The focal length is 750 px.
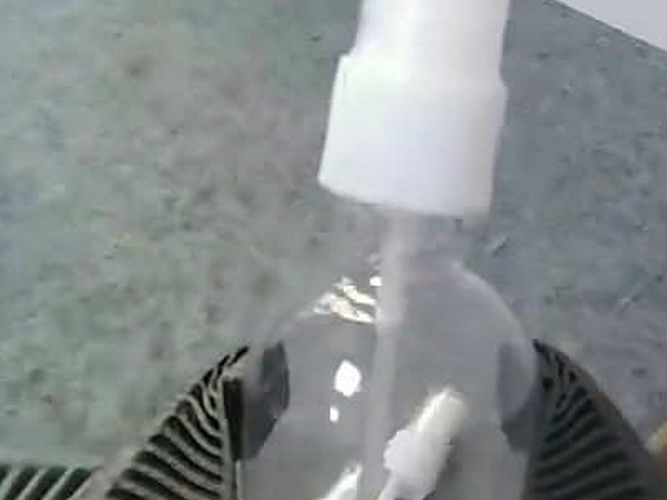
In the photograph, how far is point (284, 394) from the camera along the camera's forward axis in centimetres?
11.4

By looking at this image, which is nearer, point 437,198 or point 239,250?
point 437,198

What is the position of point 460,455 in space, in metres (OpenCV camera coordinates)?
(0.018, 0.030, 0.109)

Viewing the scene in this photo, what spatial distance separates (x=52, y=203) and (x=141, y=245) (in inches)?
2.10

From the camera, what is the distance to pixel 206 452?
0.104m

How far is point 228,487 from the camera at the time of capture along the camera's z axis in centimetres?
9.9

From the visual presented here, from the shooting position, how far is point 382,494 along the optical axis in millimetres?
109

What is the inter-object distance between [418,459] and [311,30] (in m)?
0.408

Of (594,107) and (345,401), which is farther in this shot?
(594,107)

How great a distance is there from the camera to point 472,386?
109 mm

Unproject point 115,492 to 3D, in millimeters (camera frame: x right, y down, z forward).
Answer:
(-25, 28, 93)

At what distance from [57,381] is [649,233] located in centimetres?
29.6

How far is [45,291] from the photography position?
362mm

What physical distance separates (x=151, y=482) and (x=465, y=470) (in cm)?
4.3

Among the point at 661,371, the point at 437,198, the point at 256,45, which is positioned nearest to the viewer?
the point at 437,198

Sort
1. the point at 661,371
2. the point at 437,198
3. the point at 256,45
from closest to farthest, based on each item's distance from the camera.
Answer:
the point at 437,198
the point at 661,371
the point at 256,45

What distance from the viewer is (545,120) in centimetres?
43.7

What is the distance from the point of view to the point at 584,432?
0.104m

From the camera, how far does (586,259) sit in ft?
1.239

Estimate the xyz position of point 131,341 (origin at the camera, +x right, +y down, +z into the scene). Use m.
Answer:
(-0.087, 0.040, 0.346)

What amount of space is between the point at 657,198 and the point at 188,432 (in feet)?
1.185

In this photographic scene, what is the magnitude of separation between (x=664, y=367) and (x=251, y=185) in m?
0.226

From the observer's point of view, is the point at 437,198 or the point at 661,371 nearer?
the point at 437,198
